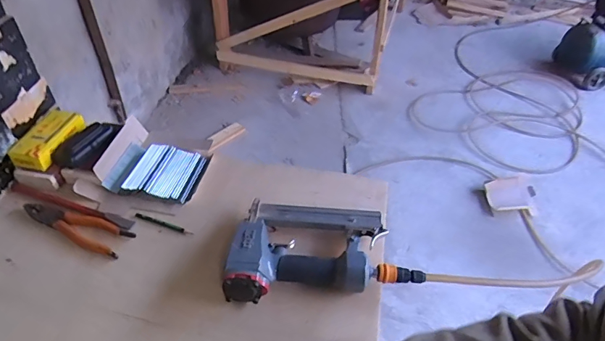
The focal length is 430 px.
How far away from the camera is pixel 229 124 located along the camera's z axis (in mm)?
1789

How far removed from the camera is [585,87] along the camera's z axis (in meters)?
1.943

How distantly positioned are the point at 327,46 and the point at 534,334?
6.561 ft

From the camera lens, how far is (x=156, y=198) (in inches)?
27.91

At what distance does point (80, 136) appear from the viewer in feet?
2.423

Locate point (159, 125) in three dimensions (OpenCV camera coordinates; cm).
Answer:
(-60.5, -19.1, 179.4)

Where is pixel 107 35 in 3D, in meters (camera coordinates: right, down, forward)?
(-0.661, -0.458, 1.441)

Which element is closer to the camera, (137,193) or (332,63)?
(137,193)

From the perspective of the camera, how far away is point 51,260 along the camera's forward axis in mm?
622

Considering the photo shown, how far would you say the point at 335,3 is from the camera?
1660 mm

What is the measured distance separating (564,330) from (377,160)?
1.297 m

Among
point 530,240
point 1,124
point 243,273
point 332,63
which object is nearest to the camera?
point 243,273

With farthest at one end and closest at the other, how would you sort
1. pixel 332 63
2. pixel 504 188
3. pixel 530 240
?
pixel 332 63 → pixel 504 188 → pixel 530 240

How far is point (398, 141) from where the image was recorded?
170.8cm

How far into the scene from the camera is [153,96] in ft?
5.968

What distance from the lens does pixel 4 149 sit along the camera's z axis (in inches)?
27.28

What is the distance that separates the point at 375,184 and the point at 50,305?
530 millimetres

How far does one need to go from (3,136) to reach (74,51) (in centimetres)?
72.3

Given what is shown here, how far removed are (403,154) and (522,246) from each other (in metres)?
0.528

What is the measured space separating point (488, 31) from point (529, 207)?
3.887 ft

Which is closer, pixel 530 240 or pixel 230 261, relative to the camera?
pixel 230 261

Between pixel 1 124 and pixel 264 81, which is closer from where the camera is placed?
pixel 1 124

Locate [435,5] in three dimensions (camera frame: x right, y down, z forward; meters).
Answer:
(0.712, -0.881, 2.280)
